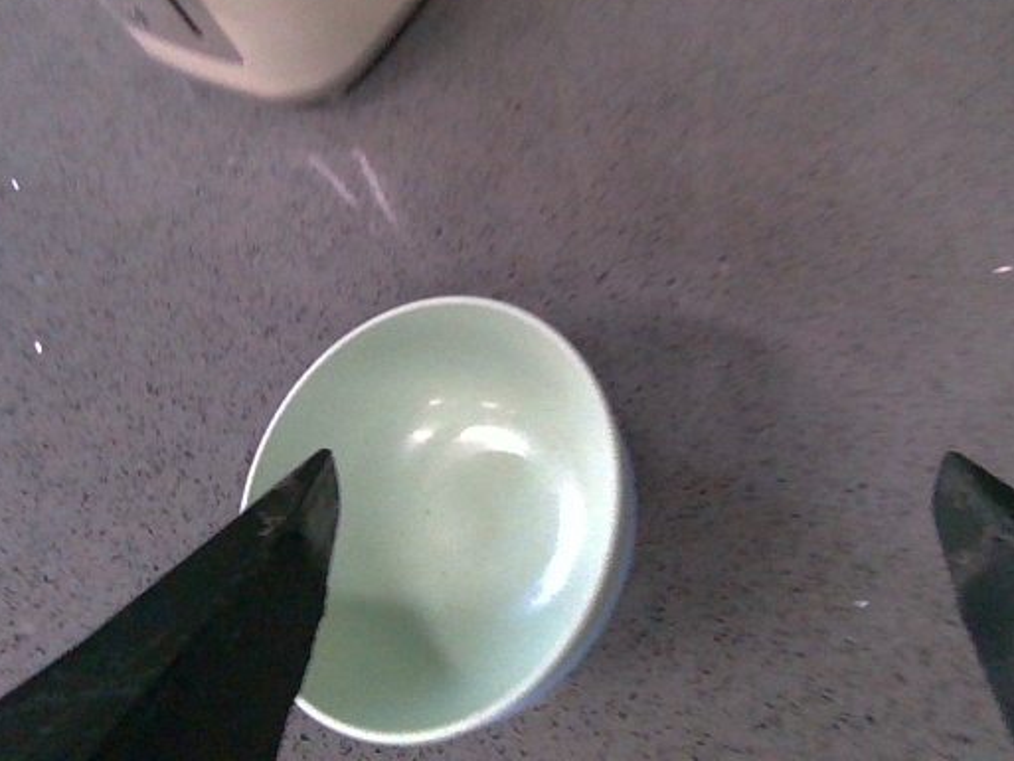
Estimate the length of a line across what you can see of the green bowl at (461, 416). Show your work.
Real span ≈ 12.5 cm
Edges: (389, 312), (499, 718)
Span in pixels = √((499 − 389)² + (718 − 312)²) = 421 px
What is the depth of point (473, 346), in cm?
26.8
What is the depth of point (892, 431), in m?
0.283
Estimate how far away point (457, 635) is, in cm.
26.9
